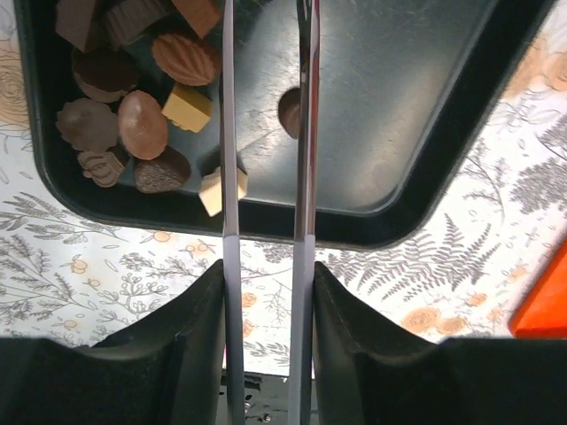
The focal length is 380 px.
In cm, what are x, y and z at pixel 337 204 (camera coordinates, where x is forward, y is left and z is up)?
(27.1, -3.8, 0.5)

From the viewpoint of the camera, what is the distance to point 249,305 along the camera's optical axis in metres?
0.323

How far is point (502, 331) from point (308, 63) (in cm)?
39.2

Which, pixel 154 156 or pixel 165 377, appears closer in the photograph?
pixel 165 377

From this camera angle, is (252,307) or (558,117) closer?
(558,117)

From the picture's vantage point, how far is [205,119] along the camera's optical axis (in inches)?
7.91

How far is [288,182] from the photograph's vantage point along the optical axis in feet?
0.837

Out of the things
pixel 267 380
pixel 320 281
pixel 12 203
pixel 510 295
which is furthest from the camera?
pixel 267 380

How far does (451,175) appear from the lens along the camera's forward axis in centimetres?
23.9

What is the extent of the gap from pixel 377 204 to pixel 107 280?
0.687 feet

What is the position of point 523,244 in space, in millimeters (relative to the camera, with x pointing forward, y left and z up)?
(324, -203, -27)

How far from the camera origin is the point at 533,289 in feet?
1.178

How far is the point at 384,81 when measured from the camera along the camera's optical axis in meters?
0.223

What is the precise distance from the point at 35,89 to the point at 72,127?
0.024 meters

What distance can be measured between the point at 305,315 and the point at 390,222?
0.171 metres

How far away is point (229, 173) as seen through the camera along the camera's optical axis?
132mm

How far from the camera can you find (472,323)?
38.5 centimetres

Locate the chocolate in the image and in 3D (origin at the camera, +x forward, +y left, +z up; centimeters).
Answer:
(142,124), at (19.8, 7.4, 4.6)
